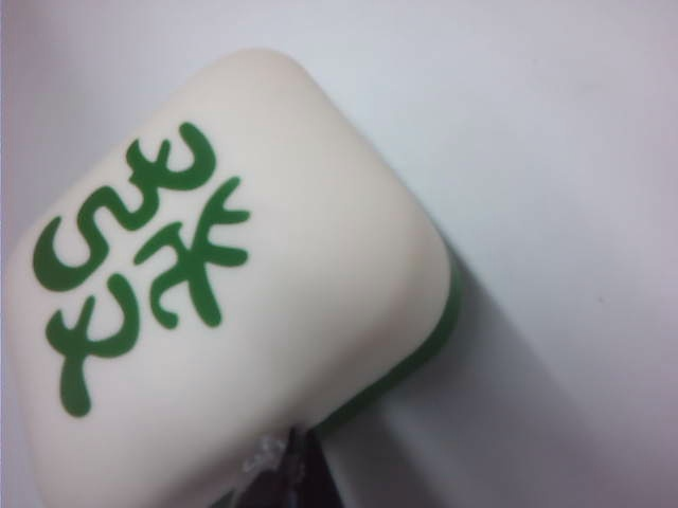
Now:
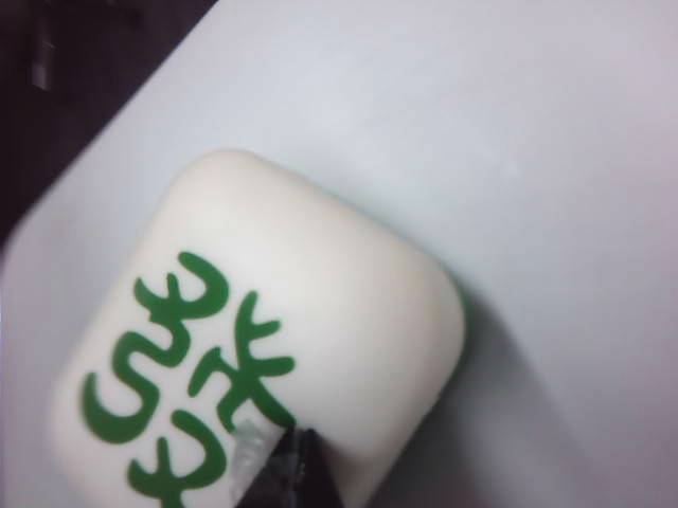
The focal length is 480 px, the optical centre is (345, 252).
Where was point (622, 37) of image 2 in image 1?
out of view
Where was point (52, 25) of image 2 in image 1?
out of view
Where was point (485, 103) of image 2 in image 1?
out of view
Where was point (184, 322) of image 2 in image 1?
moved
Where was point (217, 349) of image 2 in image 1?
moved
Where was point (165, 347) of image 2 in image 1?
moved
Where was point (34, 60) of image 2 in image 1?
out of view
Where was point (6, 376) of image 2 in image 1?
out of view
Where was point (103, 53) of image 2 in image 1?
out of view
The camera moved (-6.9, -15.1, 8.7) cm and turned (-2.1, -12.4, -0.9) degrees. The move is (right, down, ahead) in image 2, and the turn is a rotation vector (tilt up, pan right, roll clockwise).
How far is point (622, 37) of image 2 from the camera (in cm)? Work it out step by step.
In image 1: out of view, so can't triangulate
Depth ≈ 13.3 cm
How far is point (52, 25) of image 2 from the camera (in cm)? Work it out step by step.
In image 1: out of view, so can't triangulate
Depth ≈ 184.4 cm
